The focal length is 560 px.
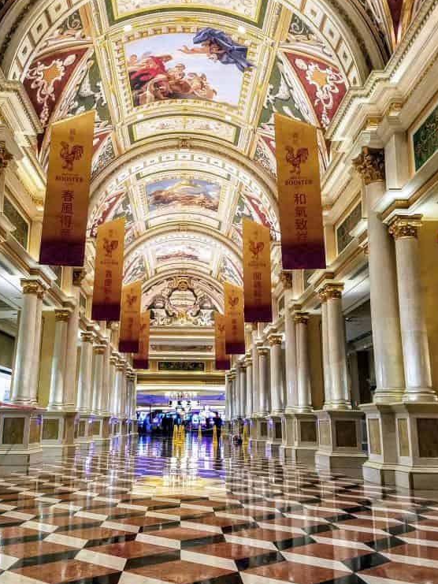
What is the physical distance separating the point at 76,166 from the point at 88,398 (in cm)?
1359

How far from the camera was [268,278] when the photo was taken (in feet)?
52.0

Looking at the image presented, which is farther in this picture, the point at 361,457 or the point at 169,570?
the point at 361,457

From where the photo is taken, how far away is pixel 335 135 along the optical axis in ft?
38.4

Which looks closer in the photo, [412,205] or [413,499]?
[413,499]

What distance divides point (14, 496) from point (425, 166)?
7482mm

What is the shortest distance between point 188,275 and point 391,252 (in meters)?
31.0

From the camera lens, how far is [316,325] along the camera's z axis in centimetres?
1783

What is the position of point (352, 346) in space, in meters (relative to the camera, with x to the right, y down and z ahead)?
(6.03, 2.44, 25.62)

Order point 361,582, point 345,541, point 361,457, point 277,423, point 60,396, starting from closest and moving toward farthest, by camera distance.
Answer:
1. point 361,582
2. point 345,541
3. point 361,457
4. point 60,396
5. point 277,423

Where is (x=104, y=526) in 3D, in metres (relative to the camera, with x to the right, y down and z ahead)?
(-1.07, 2.18, 5.31)

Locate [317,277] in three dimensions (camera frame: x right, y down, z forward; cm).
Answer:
(264, -41, 1504)

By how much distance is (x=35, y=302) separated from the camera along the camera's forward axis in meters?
14.6

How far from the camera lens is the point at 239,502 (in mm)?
7112

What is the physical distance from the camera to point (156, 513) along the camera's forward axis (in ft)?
20.2

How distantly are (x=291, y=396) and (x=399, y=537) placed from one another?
41.2ft

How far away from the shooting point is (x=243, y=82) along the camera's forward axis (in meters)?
17.0

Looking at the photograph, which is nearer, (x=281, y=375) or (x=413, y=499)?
(x=413, y=499)

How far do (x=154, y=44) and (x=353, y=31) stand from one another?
6.54m

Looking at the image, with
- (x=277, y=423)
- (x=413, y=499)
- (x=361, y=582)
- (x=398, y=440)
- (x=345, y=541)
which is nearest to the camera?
(x=361, y=582)

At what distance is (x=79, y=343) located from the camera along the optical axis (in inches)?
893

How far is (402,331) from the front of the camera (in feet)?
31.4

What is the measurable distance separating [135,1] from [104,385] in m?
18.1
